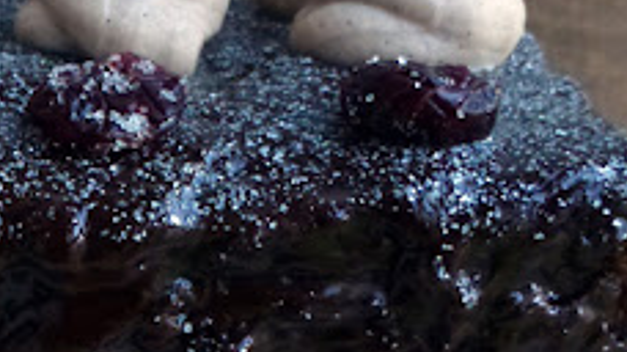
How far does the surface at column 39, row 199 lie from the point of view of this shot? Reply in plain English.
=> Along the camera's viewing axis, the surface at column 39, row 199 is 26.5cm out.
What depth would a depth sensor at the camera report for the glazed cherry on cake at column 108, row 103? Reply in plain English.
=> The glazed cherry on cake at column 108, row 103 is at a depth of 27.0cm.
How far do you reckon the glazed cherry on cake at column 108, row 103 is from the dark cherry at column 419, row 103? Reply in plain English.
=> The actual distance between the glazed cherry on cake at column 108, row 103 and the dark cherry at column 419, row 103 is close to 3.7cm.
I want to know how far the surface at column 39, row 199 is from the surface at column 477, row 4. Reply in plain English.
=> The surface at column 477, row 4 lies at a distance from the surface at column 39, row 199 of about 7.0cm.
